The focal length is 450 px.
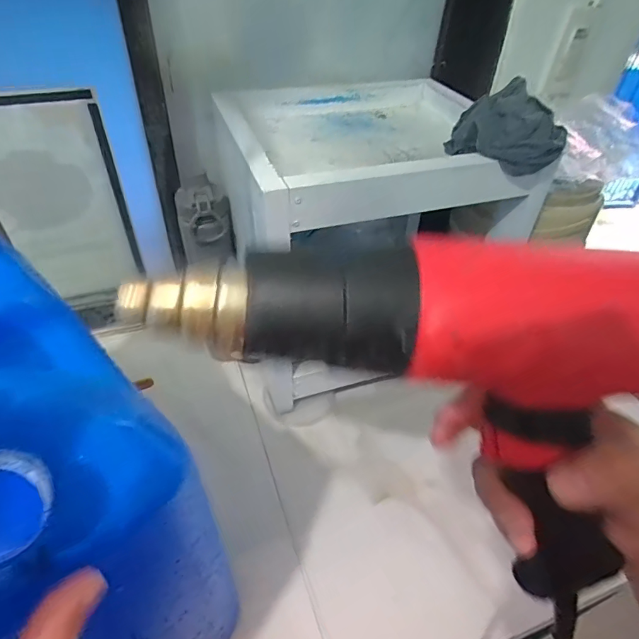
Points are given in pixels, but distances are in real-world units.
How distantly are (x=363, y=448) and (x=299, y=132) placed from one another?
1.467 feet

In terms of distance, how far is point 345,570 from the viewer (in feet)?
1.742

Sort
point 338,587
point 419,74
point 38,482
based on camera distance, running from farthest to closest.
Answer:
point 419,74, point 338,587, point 38,482

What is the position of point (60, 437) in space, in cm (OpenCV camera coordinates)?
(-12.1, 5.5, 20.8)

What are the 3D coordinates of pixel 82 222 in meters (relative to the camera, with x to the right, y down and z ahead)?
(-0.347, -0.142, 0.657)

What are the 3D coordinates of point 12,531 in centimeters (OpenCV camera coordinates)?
(-11.7, 8.1, 17.1)

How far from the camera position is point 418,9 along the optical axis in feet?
2.152

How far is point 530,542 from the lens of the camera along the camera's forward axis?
233 mm

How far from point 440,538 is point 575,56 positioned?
735 mm

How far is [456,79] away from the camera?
2.379ft

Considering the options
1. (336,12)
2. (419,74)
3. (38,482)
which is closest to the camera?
(38,482)

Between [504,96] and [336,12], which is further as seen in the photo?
[336,12]

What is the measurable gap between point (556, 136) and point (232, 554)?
60.8 cm

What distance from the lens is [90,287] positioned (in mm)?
719

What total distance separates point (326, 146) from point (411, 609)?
0.571m

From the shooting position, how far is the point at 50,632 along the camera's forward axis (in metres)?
0.165

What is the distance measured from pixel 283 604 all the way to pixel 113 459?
15.08 inches

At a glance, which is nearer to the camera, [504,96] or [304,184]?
[304,184]

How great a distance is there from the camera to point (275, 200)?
0.433 meters

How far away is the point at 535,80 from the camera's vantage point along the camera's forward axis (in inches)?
28.69

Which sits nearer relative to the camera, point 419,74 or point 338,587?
point 338,587

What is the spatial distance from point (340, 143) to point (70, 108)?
34.0 centimetres

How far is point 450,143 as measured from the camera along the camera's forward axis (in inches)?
22.74
